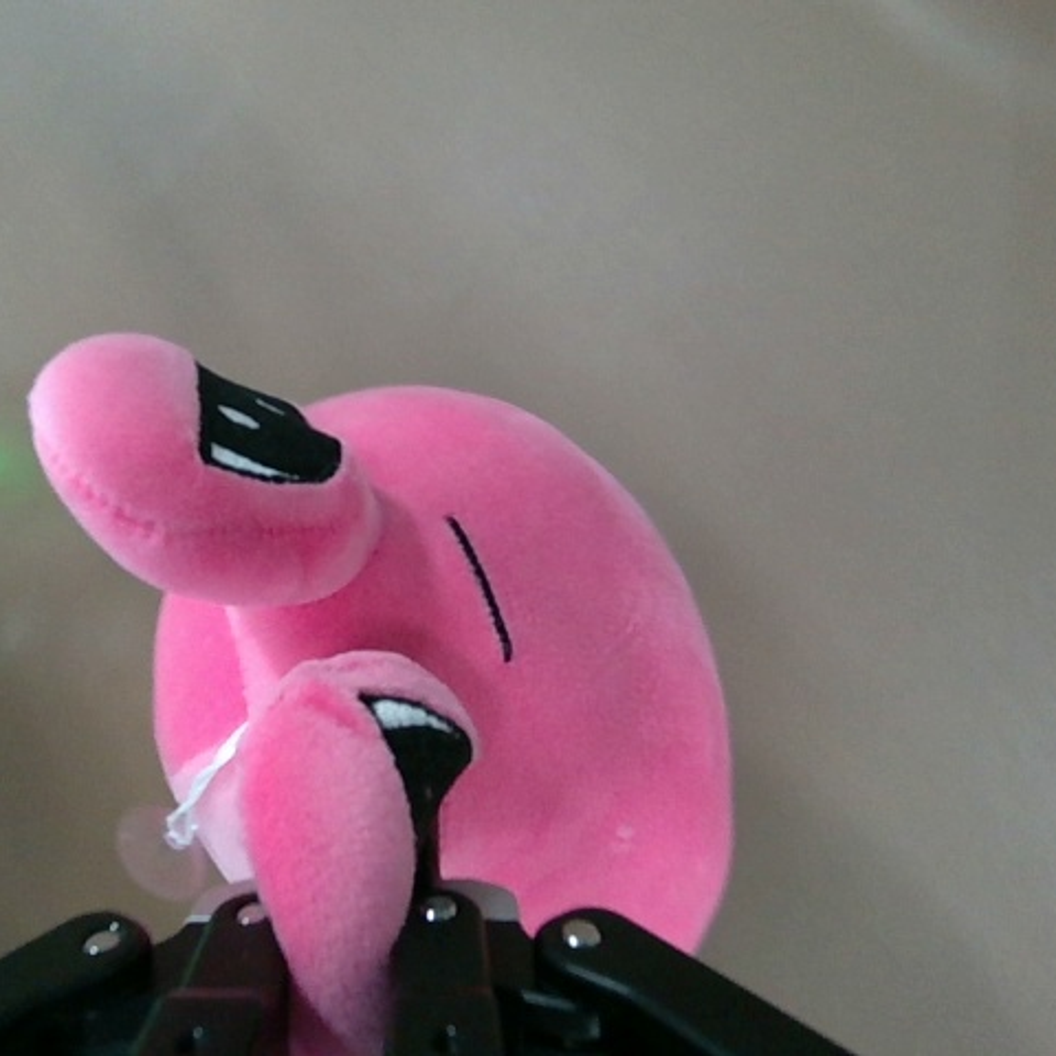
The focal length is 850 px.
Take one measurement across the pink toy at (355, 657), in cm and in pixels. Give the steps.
Actual span ≈ 14.7 cm
Edge pixels: (157, 737), (657, 536)
Span in pixels = sqrt((657 - 157)^2 + (737 - 536)^2) = 539 px
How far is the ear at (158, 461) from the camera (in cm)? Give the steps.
Actual span ≈ 7.5 cm
Edge pixels: (31, 396), (359, 566)
Span in pixels = sqrt((359 - 31)^2 + (566 - 396)^2) = 369 px
Depth = focal length * actual span / span in pixels = 850 * 7.5 / 369 = 17.3 cm
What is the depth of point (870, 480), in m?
0.492
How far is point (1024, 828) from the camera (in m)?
0.439
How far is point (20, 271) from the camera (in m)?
0.880
